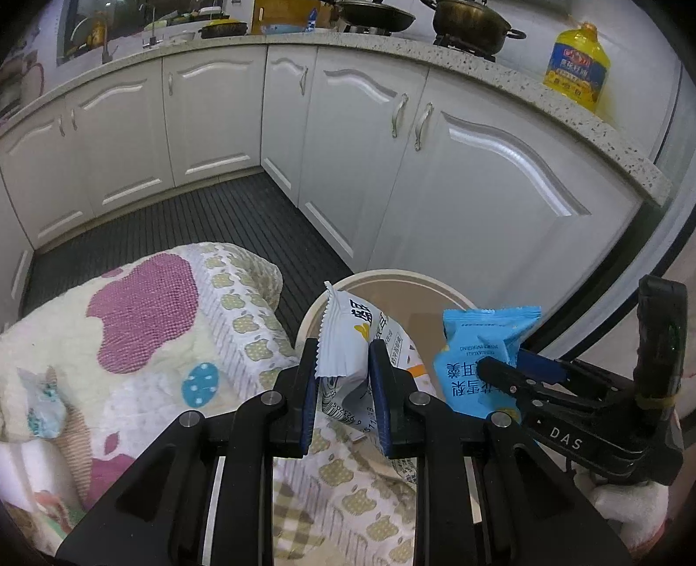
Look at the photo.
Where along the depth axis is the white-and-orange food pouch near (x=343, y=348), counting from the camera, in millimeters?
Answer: Estimated at 100 mm.
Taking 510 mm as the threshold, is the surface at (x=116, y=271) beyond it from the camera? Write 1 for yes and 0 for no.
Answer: 0
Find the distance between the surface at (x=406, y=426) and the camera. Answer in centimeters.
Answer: Approximately 7.0 cm.
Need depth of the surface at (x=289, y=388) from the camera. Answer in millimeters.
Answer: Depth: 84 mm.
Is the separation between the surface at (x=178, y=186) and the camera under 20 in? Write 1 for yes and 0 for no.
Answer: 0
